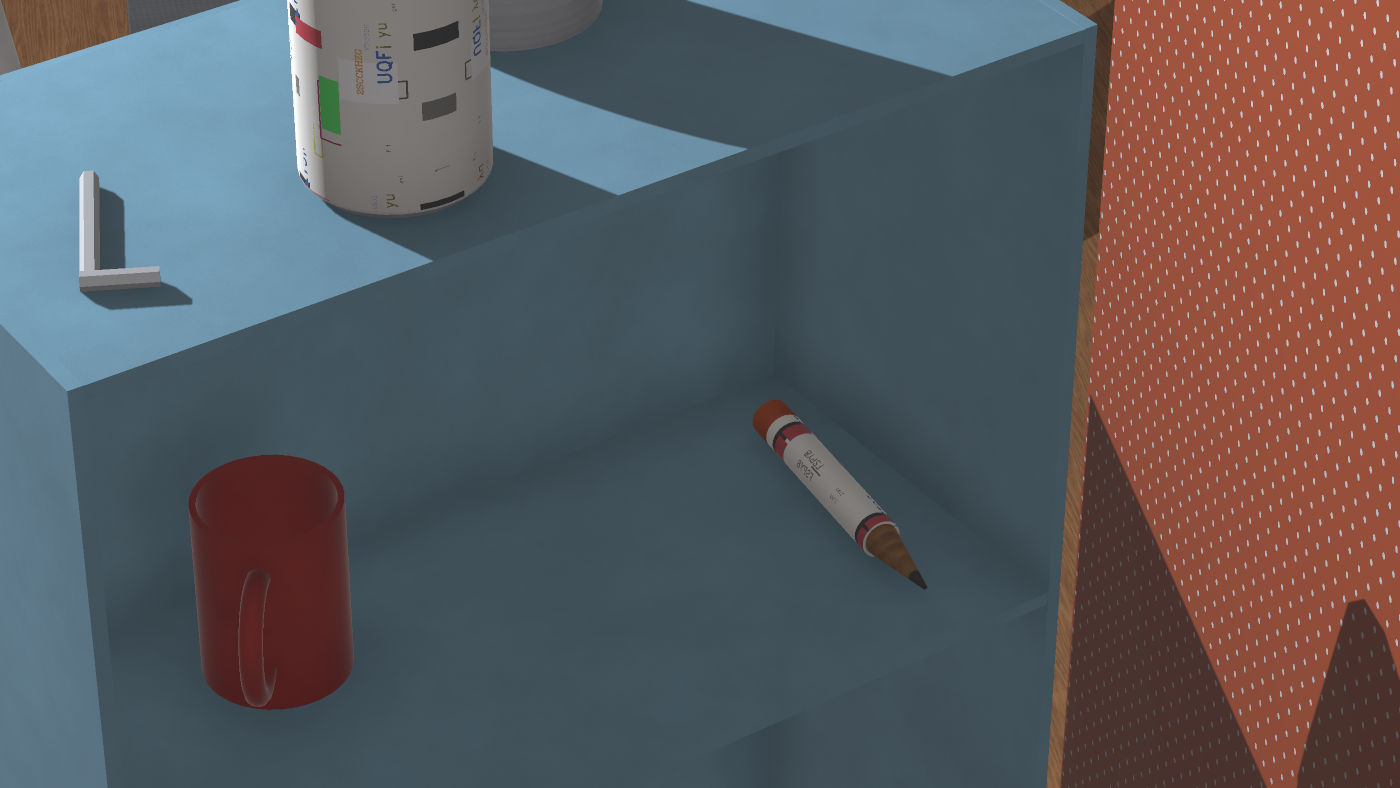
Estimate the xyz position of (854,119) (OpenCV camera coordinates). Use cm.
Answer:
(6.0, -10.7, 159.1)

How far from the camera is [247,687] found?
1.682 metres

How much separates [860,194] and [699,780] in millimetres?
372

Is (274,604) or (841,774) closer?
(274,604)

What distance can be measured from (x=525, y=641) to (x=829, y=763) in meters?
0.298

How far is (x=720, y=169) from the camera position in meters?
1.562

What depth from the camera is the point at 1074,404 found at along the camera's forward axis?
3.994 m

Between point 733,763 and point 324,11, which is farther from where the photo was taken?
point 733,763

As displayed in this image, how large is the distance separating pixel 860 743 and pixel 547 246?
1.072 ft

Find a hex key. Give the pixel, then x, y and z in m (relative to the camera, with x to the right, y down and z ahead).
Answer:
(92, 247), at (-0.222, -0.054, 1.494)

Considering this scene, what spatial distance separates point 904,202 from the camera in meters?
1.798

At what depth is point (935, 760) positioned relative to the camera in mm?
1936

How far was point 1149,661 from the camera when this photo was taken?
9.162 feet

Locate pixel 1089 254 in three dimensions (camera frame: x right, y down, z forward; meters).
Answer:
(0.402, -0.144, 4.219)

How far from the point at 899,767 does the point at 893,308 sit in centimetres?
25.5

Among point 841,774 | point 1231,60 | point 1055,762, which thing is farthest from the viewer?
point 1055,762

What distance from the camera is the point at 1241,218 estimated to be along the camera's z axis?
246.7 centimetres

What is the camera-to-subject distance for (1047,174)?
5.571ft

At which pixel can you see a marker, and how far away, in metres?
(834, 487), 1.840 metres
